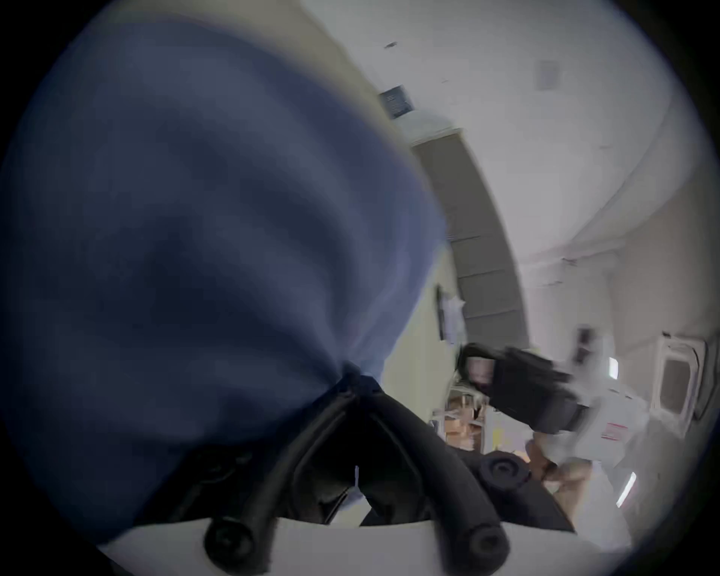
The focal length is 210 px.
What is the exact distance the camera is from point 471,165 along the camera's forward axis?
81.6 centimetres

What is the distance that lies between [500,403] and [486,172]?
1787mm

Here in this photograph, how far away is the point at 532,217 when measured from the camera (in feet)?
6.447

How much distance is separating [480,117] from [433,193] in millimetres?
650

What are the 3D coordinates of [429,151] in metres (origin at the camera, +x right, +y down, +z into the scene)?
(0.360, -0.705, 0.920)

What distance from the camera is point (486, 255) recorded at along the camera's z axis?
0.748 meters

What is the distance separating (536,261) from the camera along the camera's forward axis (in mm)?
3843

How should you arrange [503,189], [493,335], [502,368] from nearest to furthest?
[502,368] < [493,335] < [503,189]

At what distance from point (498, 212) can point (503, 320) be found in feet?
1.472

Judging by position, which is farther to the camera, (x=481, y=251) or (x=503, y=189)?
(x=503, y=189)

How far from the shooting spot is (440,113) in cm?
84.3

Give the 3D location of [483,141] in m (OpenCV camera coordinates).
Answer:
(0.804, -0.953, 1.017)

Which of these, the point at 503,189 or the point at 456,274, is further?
the point at 503,189

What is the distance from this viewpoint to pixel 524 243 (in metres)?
2.830

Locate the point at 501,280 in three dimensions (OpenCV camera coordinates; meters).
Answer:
(0.549, -0.028, 0.711)

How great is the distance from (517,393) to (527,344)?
0.754 m

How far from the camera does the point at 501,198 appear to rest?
1.636 m

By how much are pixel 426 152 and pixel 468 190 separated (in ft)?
1.072

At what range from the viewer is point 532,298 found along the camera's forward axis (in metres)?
4.257

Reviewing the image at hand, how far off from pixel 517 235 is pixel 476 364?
10.922 feet

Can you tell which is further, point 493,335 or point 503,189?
point 503,189

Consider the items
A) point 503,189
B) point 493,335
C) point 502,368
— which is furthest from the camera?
point 503,189

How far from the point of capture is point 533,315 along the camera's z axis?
4.158m
